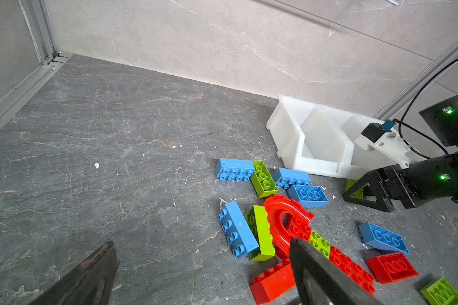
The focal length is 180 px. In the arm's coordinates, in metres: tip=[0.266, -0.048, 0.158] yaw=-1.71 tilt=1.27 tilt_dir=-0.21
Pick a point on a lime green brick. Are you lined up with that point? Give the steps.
Lime green brick: pixel (256, 217)
Spot straight below the gripper: (172, 301)
Error right in the picture ≈ 0.107 m
Error up in the picture ≈ 0.089 m
Picture right, in the arm's axes = (cos(yaw), sin(yaw)) = (cos(-1.71), sin(-1.71)) = (-0.139, -0.990)
Picture up, in the arm's axes = (-sin(yaw), cos(yaw)) = (0.990, -0.139)
Move = error right · picture right + error up · picture up = 0.107 · (-0.139, -0.990) + 0.089 · (0.990, -0.139) = (0.073, -0.118) m
New position = tip + move = (0.266, -0.048) + (0.073, -0.118) = (0.339, -0.166) m
Distance to move = √(0.073² + (-0.118)²) = 0.139 m
Lined up (within 0.02 m)? 0.139 ≥ 0.02, so no
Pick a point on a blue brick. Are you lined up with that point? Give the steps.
Blue brick: pixel (242, 240)
Spot straight below the gripper: (172, 301)
Error right in the picture ≈ 0.079 m
Error up in the picture ≈ 0.056 m
Picture right, in the arm's axes = (cos(yaw), sin(yaw)) = (cos(-1.71), sin(-1.71)) = (-0.139, -0.990)
Picture up, in the arm's axes = (-sin(yaw), cos(yaw)) = (0.990, -0.139)
Move = error right · picture right + error up · picture up = 0.079 · (-0.139, -0.990) + 0.056 · (0.990, -0.139) = (0.044, -0.086) m
New position = tip + move = (0.266, -0.048) + (0.044, -0.086) = (0.310, -0.134) m
Distance to move = √(0.044² + (-0.086)²) = 0.097 m
Lined up (within 0.02 m)? 0.097 ≥ 0.02, so no
